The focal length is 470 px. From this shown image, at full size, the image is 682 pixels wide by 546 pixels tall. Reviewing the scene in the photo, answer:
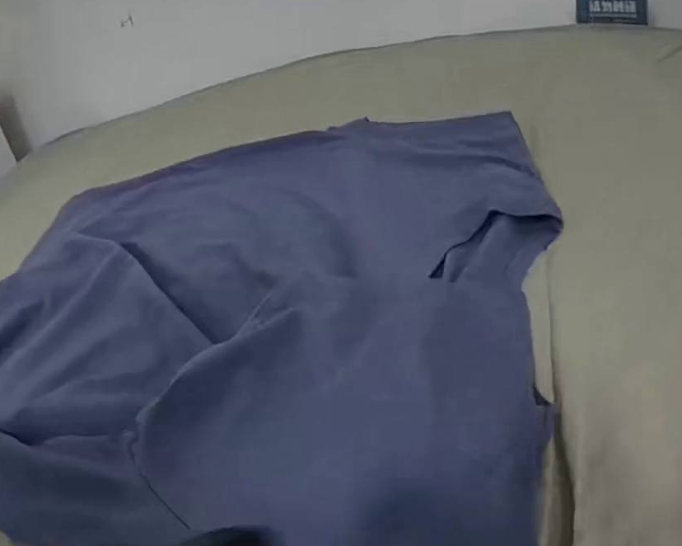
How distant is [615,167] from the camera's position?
0.34 m

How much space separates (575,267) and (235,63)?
118.1 centimetres

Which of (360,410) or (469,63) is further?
(469,63)

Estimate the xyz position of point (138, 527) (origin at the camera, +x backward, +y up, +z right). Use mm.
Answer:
(-224, -130, -121)

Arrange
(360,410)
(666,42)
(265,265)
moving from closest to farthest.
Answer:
1. (360,410)
2. (265,265)
3. (666,42)

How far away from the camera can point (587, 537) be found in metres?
0.15

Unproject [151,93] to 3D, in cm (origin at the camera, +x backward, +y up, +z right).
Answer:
(-131.1, 52.4, -59.1)

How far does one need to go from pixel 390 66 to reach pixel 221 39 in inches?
24.26

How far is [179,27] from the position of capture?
3.869 ft

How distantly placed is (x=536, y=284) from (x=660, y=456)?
0.430ft

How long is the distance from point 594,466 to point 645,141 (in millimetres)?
332

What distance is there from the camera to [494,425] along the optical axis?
8.12 inches

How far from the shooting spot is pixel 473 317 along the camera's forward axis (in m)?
0.26

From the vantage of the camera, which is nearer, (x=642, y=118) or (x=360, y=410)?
(x=360, y=410)

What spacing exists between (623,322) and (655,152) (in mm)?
216

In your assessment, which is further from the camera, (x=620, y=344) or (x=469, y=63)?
(x=469, y=63)

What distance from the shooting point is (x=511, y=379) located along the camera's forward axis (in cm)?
22.2

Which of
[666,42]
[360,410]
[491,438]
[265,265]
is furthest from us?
[666,42]

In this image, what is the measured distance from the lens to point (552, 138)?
40.5 cm

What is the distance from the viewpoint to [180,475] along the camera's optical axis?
0.24m

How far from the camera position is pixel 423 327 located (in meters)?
0.26

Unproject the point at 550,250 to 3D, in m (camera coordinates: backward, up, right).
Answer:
(-0.283, 0.017, 0.135)

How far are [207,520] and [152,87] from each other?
136.8cm
